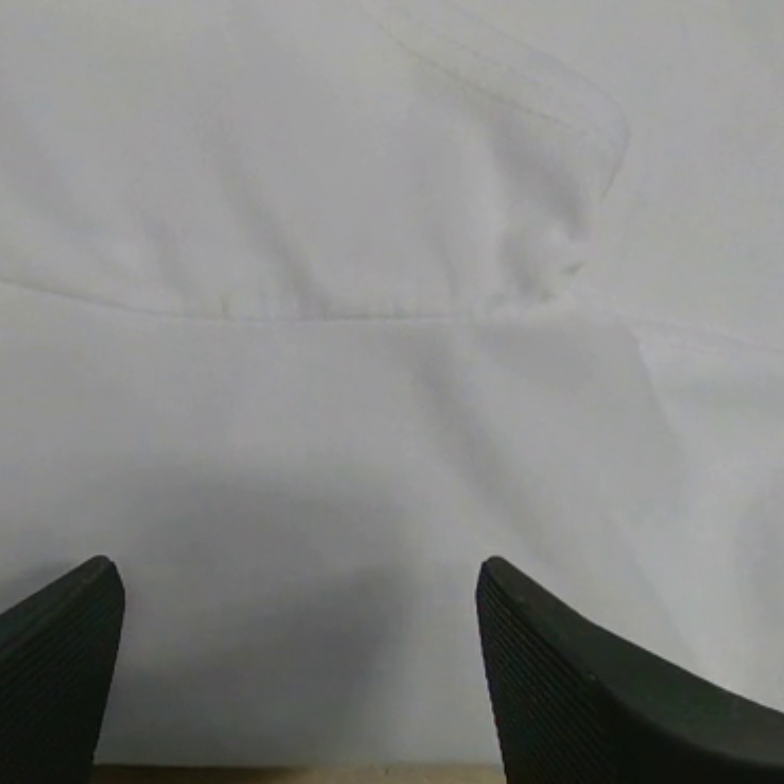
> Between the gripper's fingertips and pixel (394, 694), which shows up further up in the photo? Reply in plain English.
In the photo, the gripper's fingertips appear further up.
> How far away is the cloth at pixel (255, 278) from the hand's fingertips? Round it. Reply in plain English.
I'd put it at 7 centimetres.
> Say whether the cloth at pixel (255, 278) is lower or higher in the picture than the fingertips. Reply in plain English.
In the picture, the cloth at pixel (255, 278) appears higher than the fingertips.
